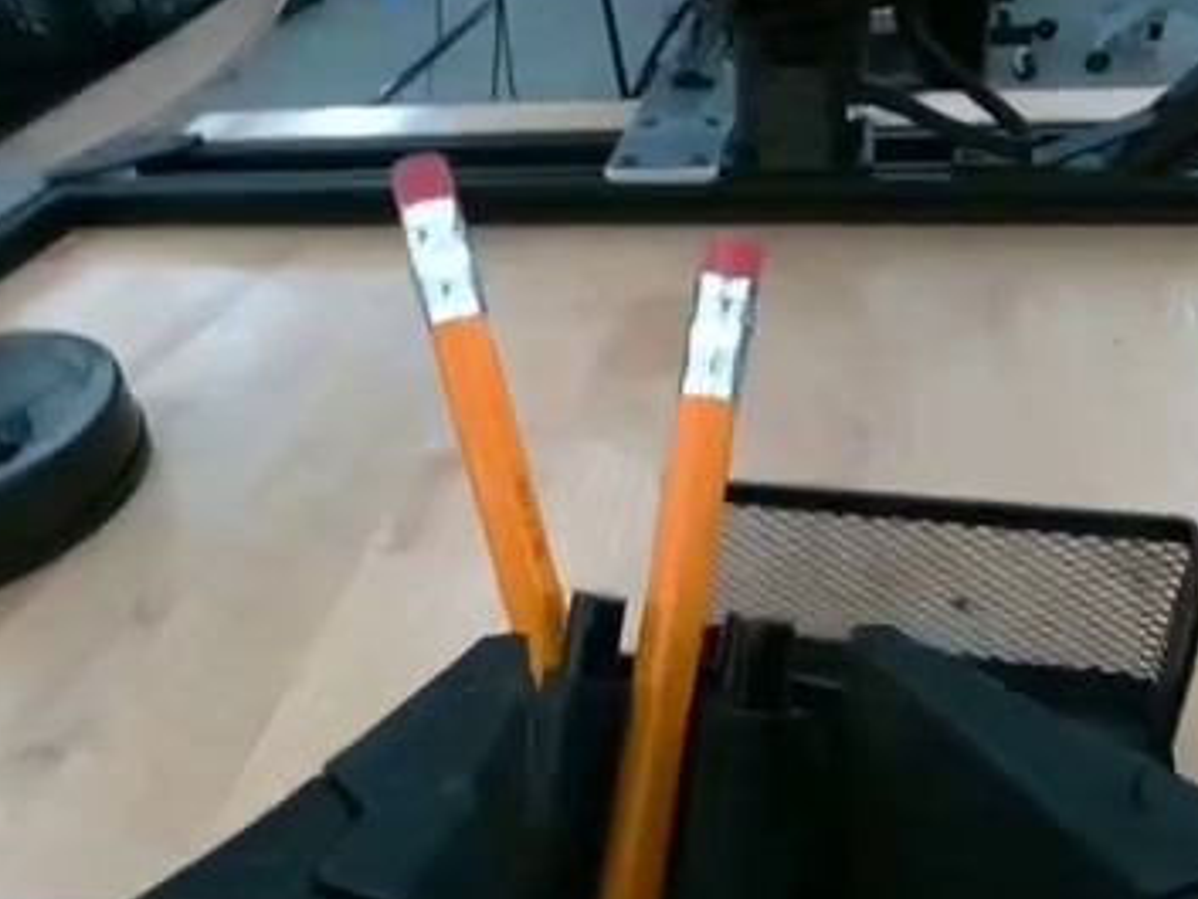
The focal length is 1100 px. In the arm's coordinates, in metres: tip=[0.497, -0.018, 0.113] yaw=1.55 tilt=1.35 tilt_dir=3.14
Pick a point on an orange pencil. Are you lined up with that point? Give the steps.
Orange pencil: pixel (687, 544)
Where the gripper would land if it went straight down: (681, 665)
Error right in the picture ≈ 0.001 m
Error up in the picture ≈ 0.004 m
Picture right, in the arm's axes = (cos(yaw), sin(yaw)) = (cos(1.55), sin(1.55)) = (0.021, 1.000)
Picture up, in the arm's axes = (-sin(yaw), cos(yaw)) = (-1.000, 0.021)
Move = error right * picture right + error up * picture up = 0.001 * (0.021, 1.000) + 0.004 * (-1.000, 0.021) = (-0.004, 0.001) m
Goal = tip + move = (0.497, -0.018) + (-0.004, 0.001) = (0.493, -0.017) m
Distance to move = sqrt((-0.004)^2 + 0.001^2) = 0.004 m
Lined up (within 0.02 m)? 0.004 < 0.02, so yes
